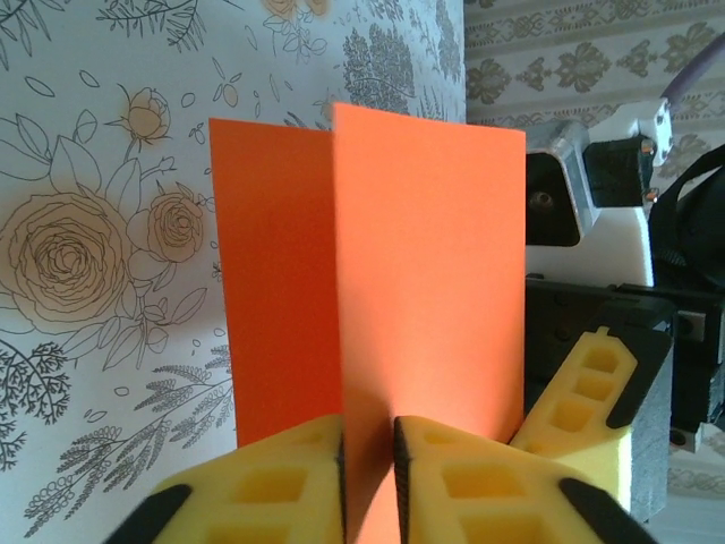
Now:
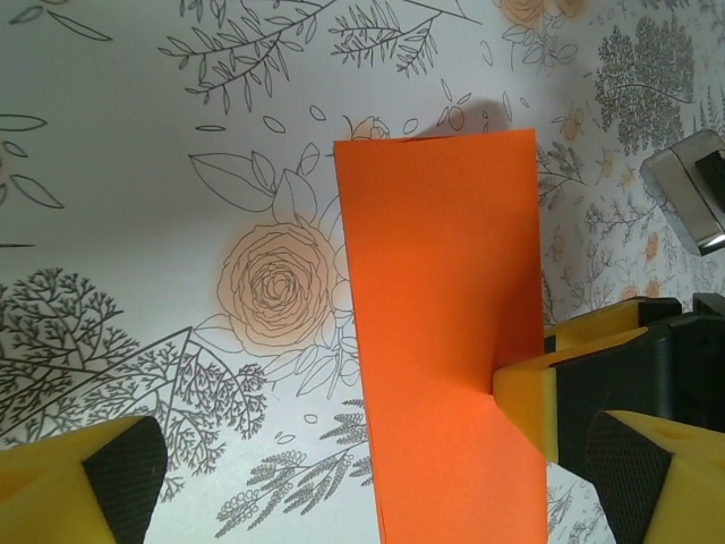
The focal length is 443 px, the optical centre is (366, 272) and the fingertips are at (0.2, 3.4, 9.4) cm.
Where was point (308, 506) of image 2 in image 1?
[130, 479]
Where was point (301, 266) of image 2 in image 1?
[91, 237]
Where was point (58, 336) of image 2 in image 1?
out of view
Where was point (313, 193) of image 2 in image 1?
[95, 162]
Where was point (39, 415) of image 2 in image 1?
out of view
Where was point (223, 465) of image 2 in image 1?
[26, 456]
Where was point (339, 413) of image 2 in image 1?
[151, 381]
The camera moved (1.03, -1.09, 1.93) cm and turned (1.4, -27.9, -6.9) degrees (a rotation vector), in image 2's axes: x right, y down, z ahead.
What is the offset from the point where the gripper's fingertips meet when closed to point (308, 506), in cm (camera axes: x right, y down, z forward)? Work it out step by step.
In image 1: (130, 479)
Lens distortion: small
With the camera's turn undone = (130, 479) rotated by (-1.4, 27.9, 6.9) degrees = (343, 451)
Disparity in y = 451 - 506 = -55 px
Pixels from centre = 451 - 272 = 179 px
Depth = (focal length * move down - pixels from centre * move ahead) / disparity = (443 * (-1.09) - 179 * 1.93) / (-55) = (-482.87 - 345.47) / (-55) = -828.34 / (-55) = 15.1 cm
Right of the camera = (x - centre x) * depth / focal length = (308 - 366) * 15.1 / 443 = -2.0 cm
Down from the camera = (y - centre y) * depth / focal length = (506 - 272) * 15.1 / 443 = 8.0 cm
Offset = (right, down, depth) - fingertips = (-2.0, 8.0, 15.1) - (0.2, 3.4, 9.4) = (-2.2, 4.6, 5.7) cm
Between the fingers? no
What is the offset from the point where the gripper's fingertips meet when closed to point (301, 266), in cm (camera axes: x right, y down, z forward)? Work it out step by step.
In image 1: (91, 237)
Lens distortion: small
With the camera's turn undone = (91, 237) rotated by (-1.4, 27.9, 6.9) degrees = (340, 236)
Disparity in x = 340 - 301 = 39 px
Pixels from centre = 340 - 366 = -26 px
Depth = (focal length * move right - pixels from centre * move ahead) / disparity = (443 * 1.03 - (-26) * 1.93) / 39 = (456.29 - (-50.18)) / 39 = 506.47 / 39 = 13.0 cm
Right of the camera = (x - centre x) * depth / focal length = (301 - 366) * 13.0 / 443 = -1.9 cm
Down from the camera = (y - centre y) * depth / focal length = (266 - 272) * 13.0 / 443 = -0.2 cm
Offset = (right, down, depth) - fingertips = (-1.9, -0.2, 13.0) - (0.2, 3.4, 9.4) = (-2.1, -3.6, 3.6) cm
Between the fingers? no
